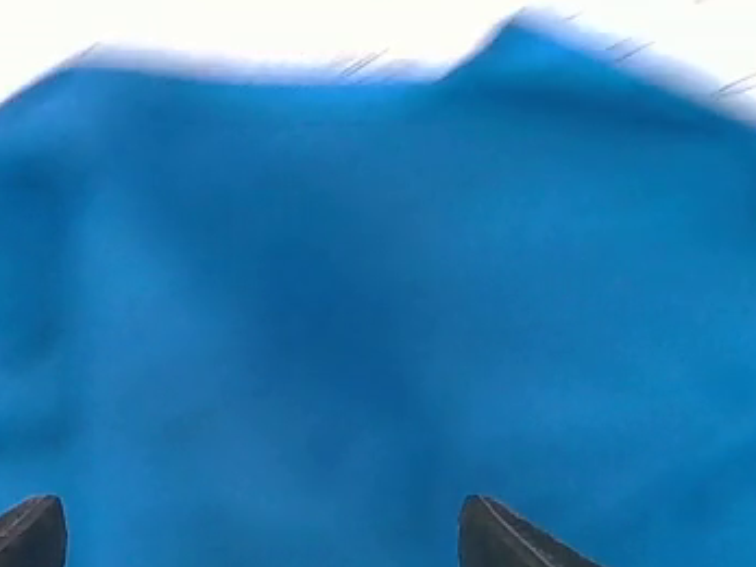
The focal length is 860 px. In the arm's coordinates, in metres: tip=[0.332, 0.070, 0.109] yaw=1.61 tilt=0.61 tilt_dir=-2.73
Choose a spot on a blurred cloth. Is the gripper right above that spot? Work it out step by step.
Blurred cloth: at (330, 378)
Going straight down, the gripper lands at: (346, 379)
Error right in the picture ≈ -0.005 m
Error up in the picture ≈ 0.000 m
Picture right, in the arm's axes = (cos(yaw), sin(yaw)) = (cos(1.61), sin(1.61)) = (-0.039, 0.999)
Picture up, in the arm's axes = (-sin(yaw), cos(yaw)) = (-0.999, -0.039)
Move = error right × picture right + error up × picture up = -0.005 × (-0.039, 0.999) + 0.000 × (-0.999, -0.039) = (0.000, -0.005) m
Target = tip + move = (0.332, 0.070) + (0.000, -0.005) = (0.332, 0.065) m
Length of the move = √(0.000² + (-0.005)²) = 0.005 m
Lined up (within 0.02 m)? 0.005 < 0.02, so yes
